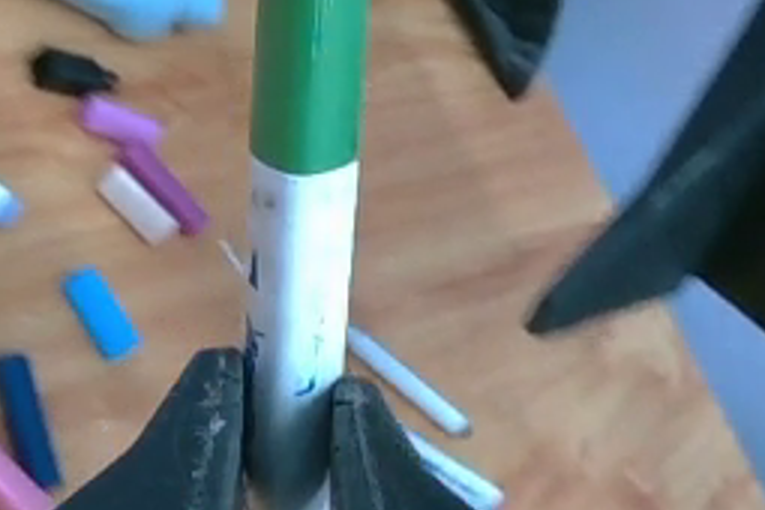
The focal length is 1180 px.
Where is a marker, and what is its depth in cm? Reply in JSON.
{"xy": [283, 301], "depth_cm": 13.6}
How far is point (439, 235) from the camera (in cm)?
58.1
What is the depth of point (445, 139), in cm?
63.2
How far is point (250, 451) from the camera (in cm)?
14.4
